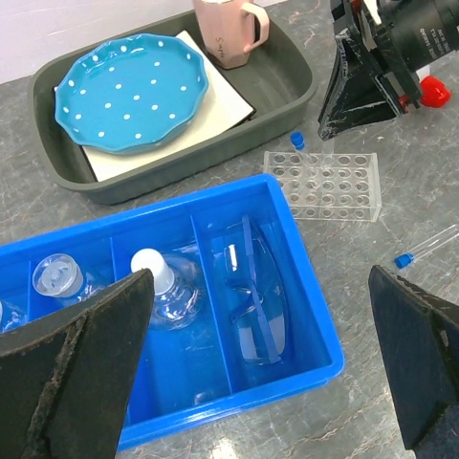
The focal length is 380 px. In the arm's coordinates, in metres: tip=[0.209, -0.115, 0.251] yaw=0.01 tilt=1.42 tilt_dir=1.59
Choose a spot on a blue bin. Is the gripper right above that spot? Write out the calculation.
Blue bin: at (195, 380)
Spot straight below the gripper: (280, 378)
Gap right in the picture ≈ -0.081 m
Gap up in the picture ≈ 0.000 m
Picture right, in the arm's axes = (cos(yaw), sin(yaw)) = (cos(0.01), sin(0.01)) = (1.000, 0.010)
Picture up, in the arm's axes = (-sin(yaw), cos(yaw)) = (-0.010, 1.000)
Move = gap right * picture right + gap up * picture up = -0.081 * (1.000, 0.010) + 0.000 * (-0.010, 1.000) = (-0.081, -0.001) m
New position = tip + move = (0.209, -0.115) + (-0.081, -0.001) = (0.128, -0.116) m
Length of the move = sqrt((-0.081)^2 + (-0.001)^2) = 0.081 m
Lined up (within 0.02 m)? 0.081 >= 0.02, so no
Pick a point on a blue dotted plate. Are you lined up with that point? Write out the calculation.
Blue dotted plate: at (131, 95)
Spot straight below the gripper: (280, 378)
Gap right in the picture ≈ -0.185 m
Gap up in the picture ≈ 0.340 m
Picture right, in the arm's axes = (cos(yaw), sin(yaw)) = (cos(0.01), sin(0.01)) = (1.000, 0.010)
Picture up, in the arm's axes = (-sin(yaw), cos(yaw)) = (-0.010, 1.000)
Move = gap right * picture right + gap up * picture up = -0.185 * (1.000, 0.010) + 0.340 * (-0.010, 1.000) = (-0.188, 0.338) m
New position = tip + move = (0.209, -0.115) + (-0.188, 0.338) = (0.021, 0.223) m
Length of the move = sqrt((-0.188)^2 + 0.338^2) = 0.387 m
Lined up (within 0.02 m)? 0.387 >= 0.02, so no
